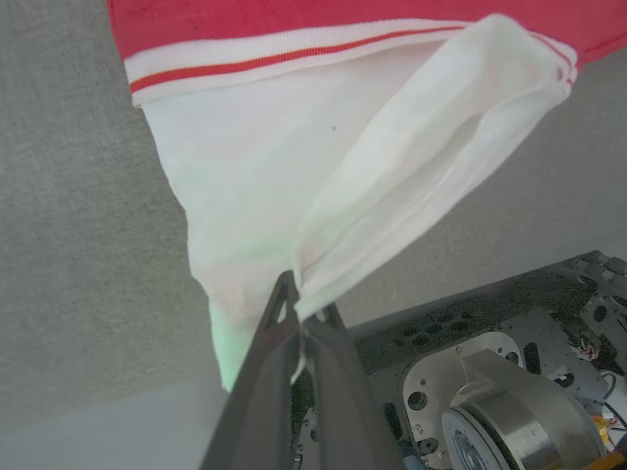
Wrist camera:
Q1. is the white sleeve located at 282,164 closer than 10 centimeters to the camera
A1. nope

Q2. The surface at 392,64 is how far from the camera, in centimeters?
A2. roughly 14.2 centimeters

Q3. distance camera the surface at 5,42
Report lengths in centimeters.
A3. roughly 13.2 centimeters

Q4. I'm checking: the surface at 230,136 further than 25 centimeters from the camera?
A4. nope

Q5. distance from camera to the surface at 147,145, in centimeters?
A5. roughly 15.6 centimeters

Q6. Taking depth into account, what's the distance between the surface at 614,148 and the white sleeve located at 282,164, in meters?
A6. roughly 0.207 meters

